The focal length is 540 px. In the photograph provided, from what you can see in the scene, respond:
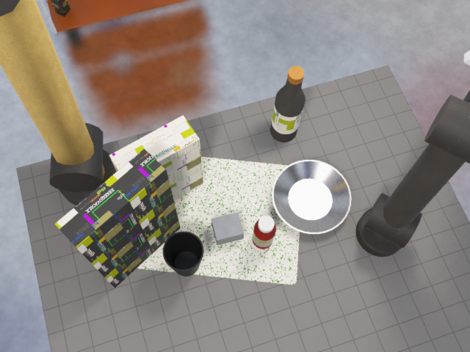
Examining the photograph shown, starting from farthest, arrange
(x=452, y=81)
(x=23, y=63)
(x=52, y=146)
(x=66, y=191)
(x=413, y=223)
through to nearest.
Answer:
(x=452, y=81), (x=66, y=191), (x=413, y=223), (x=52, y=146), (x=23, y=63)

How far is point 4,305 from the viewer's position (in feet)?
6.00

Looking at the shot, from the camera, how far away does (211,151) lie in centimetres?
118.8

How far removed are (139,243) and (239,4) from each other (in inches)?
63.93

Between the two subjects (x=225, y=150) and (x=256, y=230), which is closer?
(x=256, y=230)

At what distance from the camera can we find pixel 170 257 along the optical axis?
3.448 feet

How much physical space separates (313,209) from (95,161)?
1.490 ft

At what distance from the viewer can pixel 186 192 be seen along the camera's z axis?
113.9cm

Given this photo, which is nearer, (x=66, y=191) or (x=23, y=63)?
(x=23, y=63)

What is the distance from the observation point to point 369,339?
1039mm

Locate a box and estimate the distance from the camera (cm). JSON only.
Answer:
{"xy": [124, 218], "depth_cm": 84.8}

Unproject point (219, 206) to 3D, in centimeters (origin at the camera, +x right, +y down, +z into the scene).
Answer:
(-3.2, 6.4, 113.8)

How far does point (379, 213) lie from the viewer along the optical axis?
1.01 metres

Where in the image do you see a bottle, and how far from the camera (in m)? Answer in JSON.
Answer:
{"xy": [264, 232], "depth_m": 1.023}

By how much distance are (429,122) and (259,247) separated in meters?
1.32

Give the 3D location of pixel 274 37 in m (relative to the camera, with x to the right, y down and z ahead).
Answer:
(0.166, -0.586, 2.280)

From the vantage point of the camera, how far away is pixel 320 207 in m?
1.14

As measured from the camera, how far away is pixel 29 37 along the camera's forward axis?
2.184ft

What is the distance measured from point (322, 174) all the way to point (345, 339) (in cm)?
34.3
